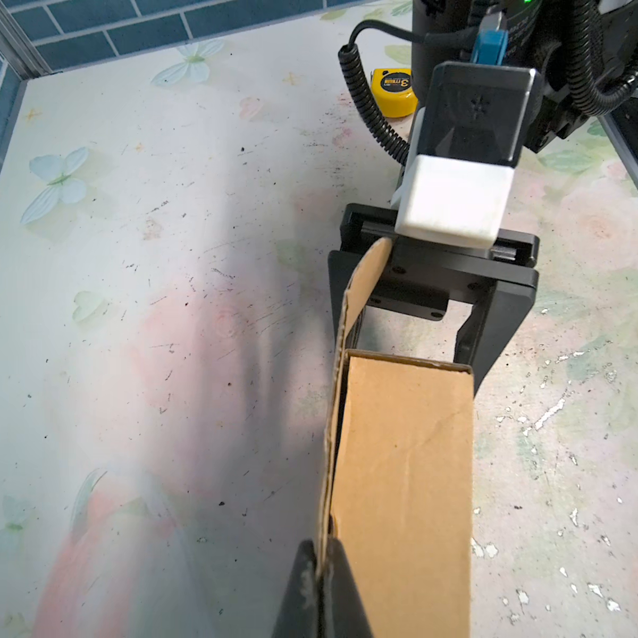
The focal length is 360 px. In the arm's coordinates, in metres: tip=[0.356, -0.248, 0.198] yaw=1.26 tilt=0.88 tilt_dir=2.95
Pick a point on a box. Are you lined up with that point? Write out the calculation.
Box: pixel (396, 495)
Where the gripper would land if lowered straight down: (349, 528)
Gap right in the picture ≈ 0.025 m
Gap up in the picture ≈ 0.014 m
Picture right, in the arm's axes = (cos(yaw), sin(yaw)) = (cos(1.26), sin(1.26)) = (0.306, 0.952)
Picture up, in the arm's axes = (-sin(yaw), cos(yaw)) = (-0.952, 0.306)
Move = gap right × picture right + gap up × picture up = 0.025 × (0.306, 0.952) + 0.014 × (-0.952, 0.306) = (-0.006, 0.028) m
New position = tip + move = (0.356, -0.248) + (-0.006, 0.028) = (0.350, -0.220) m
Distance to move = √((-0.006)² + 0.028²) = 0.029 m
Lined up (within 0.02 m)? 0.029 ≥ 0.02, so no
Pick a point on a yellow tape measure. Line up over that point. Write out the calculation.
Yellow tape measure: pixel (389, 81)
Where the gripper would land if lowered straight down: (349, 528)
Gap right in the picture ≈ 0.064 m
Gap up in the picture ≈ 0.416 m
Picture right, in the arm's axes = (cos(yaw), sin(yaw)) = (cos(1.26), sin(1.26)) = (0.306, 0.952)
Picture up, in the arm's axes = (-sin(yaw), cos(yaw)) = (-0.952, 0.306)
Move = gap right × picture right + gap up × picture up = 0.064 × (0.306, 0.952) + 0.416 × (-0.952, 0.306) = (-0.376, 0.188) m
New position = tip + move = (0.356, -0.248) + (-0.376, 0.188) = (-0.020, -0.060) m
Distance to move = √((-0.376)² + 0.188²) = 0.420 m
Lined up before moving (within 0.02 m)? 0.420 ≥ 0.02, so no
